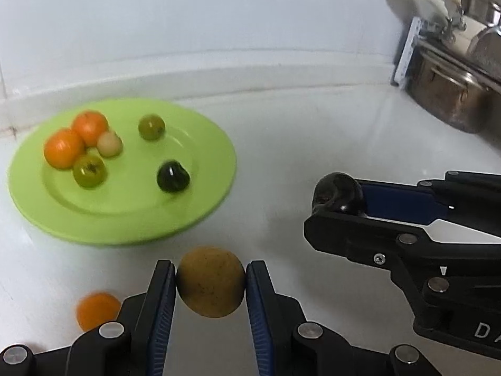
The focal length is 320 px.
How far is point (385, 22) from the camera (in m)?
0.51
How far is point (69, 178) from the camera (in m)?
0.28
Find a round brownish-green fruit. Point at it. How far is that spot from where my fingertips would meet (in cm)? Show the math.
Where the fingertips would meet: pixel (209, 272), depth ≈ 13.1 cm
Round brownish-green fruit: pixel (212, 275), depth ≈ 11.3 cm
Forward = object depth − fingertip depth = 11.3 − 13.1 = -1.8 cm
Right of the fingertips ≈ 0.1 cm
Down from the fingertips ≈ -0.3 cm
Total distance = √(forward² + right² + down²) = √((-1.8)² + 0.1² + (-0.3)²) = 1.8 cm
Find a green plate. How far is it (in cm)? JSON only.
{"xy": [127, 208], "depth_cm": 26.6}
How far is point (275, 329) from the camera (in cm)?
8.1
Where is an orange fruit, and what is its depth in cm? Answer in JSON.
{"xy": [65, 144], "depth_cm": 27.8}
